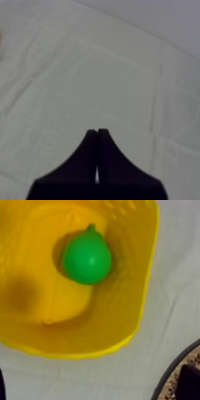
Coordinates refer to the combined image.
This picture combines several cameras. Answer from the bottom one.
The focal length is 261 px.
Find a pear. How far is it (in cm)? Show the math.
Position in the image: (87, 258)
Edges: (71, 239), (104, 278)
Apparent size = sqrt((104 - 71)**2 + (278 - 239)**2) = 51 px
Real size ~ 6.8 cm
Distance from the camera = focal length * real size / apparent size = 261 * 6.8 / 51 = 34.8 cm
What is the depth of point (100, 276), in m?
0.339
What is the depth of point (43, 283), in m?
0.377
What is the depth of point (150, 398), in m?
0.416
